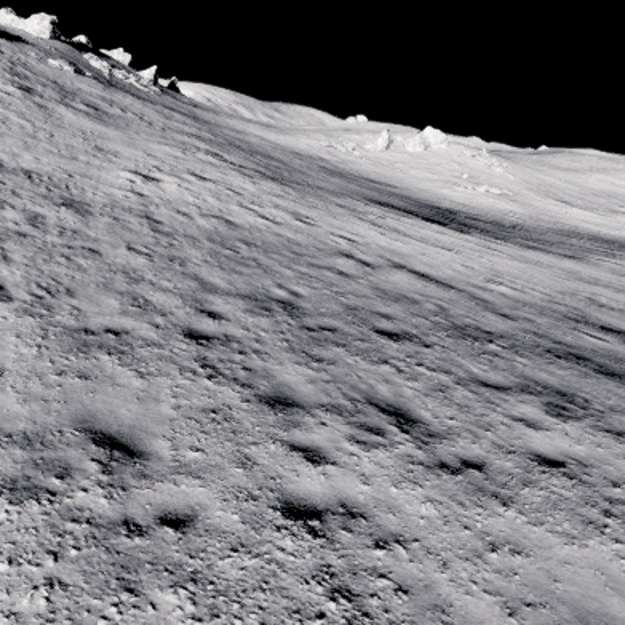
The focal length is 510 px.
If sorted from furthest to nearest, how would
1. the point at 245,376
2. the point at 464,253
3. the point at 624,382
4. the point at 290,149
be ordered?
the point at 290,149 → the point at 464,253 → the point at 624,382 → the point at 245,376

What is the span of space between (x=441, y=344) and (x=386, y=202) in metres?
21.8

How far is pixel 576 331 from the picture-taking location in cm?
1420

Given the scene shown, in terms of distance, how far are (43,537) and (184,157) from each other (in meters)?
24.0

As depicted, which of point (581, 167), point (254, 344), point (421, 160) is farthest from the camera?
point (581, 167)

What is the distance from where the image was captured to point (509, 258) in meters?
22.8

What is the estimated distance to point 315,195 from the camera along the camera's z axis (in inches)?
1011

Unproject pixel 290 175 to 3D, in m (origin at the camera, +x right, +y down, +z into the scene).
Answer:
(-1.41, -8.27, 30.27)

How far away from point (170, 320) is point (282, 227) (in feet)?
30.0

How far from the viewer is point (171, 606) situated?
14.0ft

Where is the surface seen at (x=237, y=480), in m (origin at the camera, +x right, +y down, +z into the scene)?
(-0.87, 1.89, 5.82)

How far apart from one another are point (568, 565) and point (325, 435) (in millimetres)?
3064

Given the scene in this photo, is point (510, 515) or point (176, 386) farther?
point (176, 386)

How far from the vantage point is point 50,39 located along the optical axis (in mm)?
51104

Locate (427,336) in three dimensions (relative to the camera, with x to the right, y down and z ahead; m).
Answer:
(2.47, 0.50, 11.30)

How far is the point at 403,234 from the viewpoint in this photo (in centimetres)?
2208

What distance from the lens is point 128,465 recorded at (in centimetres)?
563

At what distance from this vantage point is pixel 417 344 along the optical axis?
10766 millimetres

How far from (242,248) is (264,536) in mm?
10064

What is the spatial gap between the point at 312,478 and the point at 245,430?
1.12 metres

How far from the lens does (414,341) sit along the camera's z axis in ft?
35.7

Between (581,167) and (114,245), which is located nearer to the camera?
(114,245)

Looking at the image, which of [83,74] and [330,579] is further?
[83,74]
